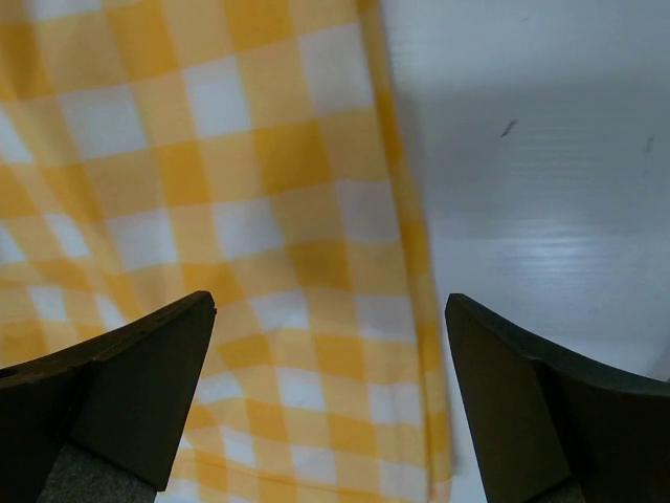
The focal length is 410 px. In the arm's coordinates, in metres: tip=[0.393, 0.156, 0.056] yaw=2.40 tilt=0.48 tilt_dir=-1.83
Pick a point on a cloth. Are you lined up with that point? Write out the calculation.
Cloth: pixel (194, 144)
Spot straight below the gripper: (349, 261)
Offset right in the image ≈ -0.065 m
Offset up in the image ≈ 0.047 m
Image right, in the arm's axes = (cos(yaw), sin(yaw)) = (cos(2.40), sin(2.40)) = (-0.737, 0.675)
Image up, in the arm's axes = (-sin(yaw), cos(yaw)) = (-0.675, -0.737)
Move = offset right × image right + offset up × image up = -0.065 × (-0.737, 0.675) + 0.047 × (-0.675, -0.737) = (0.016, -0.079) m
New position = tip + move = (0.393, 0.156) + (0.016, -0.079) = (0.409, 0.077) m
Distance to move = √(0.016² + (-0.079)²) = 0.081 m
Lined up (within 0.02 m)? 0.081 ≥ 0.02, so no
